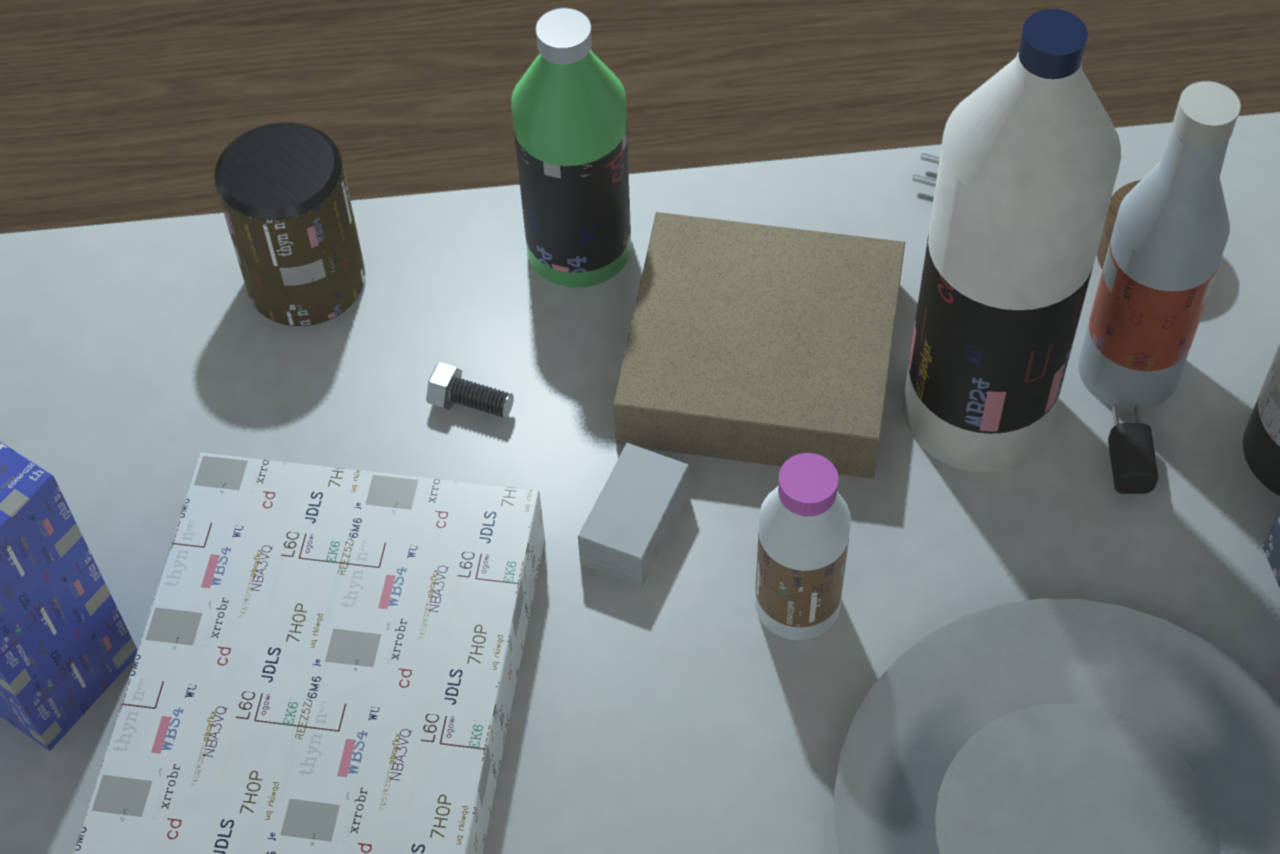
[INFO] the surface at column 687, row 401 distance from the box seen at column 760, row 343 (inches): 2.3
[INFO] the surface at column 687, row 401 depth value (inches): 45.8
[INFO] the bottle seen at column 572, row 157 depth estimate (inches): 45.8
